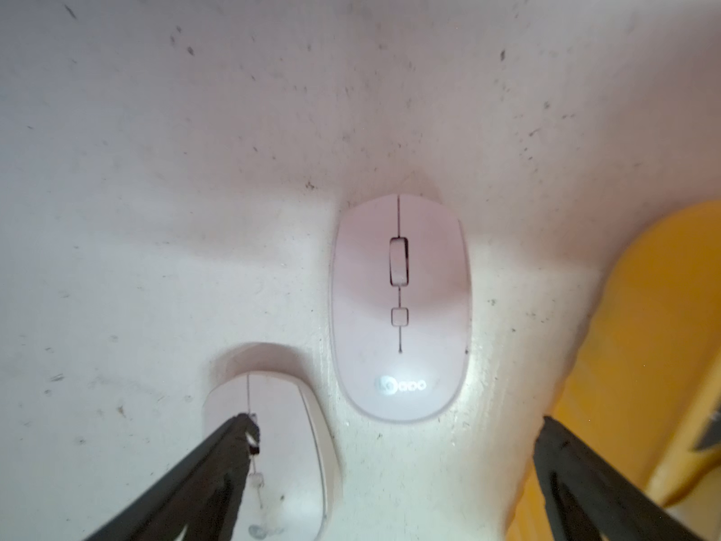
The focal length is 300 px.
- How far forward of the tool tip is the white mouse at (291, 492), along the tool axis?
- 0.7 in.
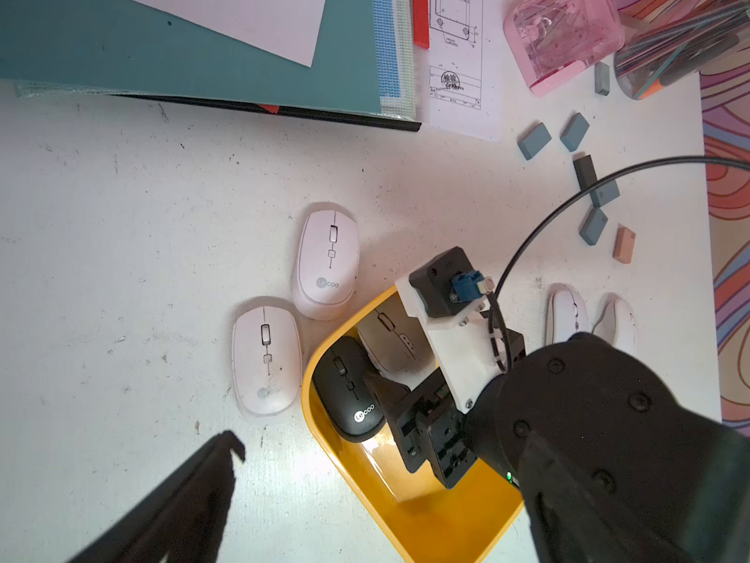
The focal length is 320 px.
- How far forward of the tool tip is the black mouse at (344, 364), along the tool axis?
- 6.6 in.
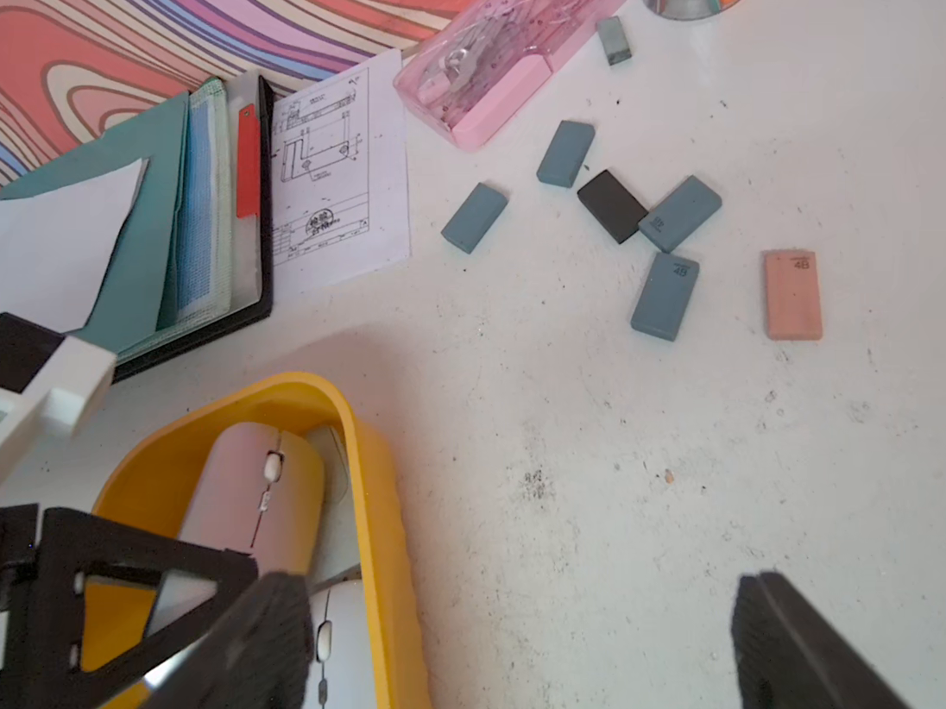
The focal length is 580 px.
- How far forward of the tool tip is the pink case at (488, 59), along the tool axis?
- 16.6 in.
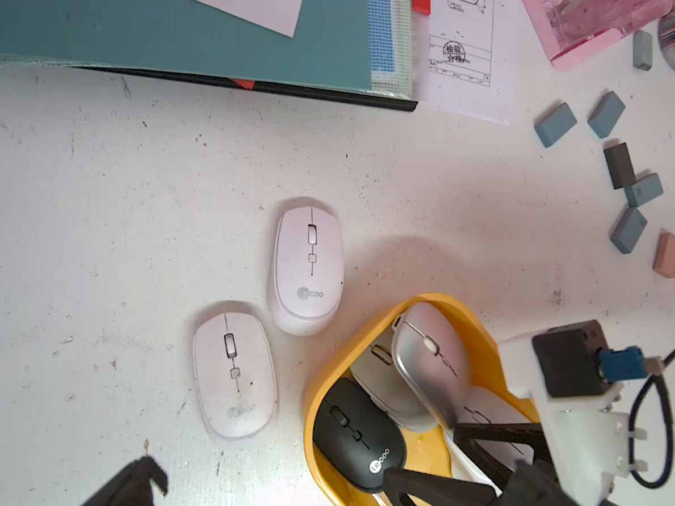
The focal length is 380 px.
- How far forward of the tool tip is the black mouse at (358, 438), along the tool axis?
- 6.0 in.
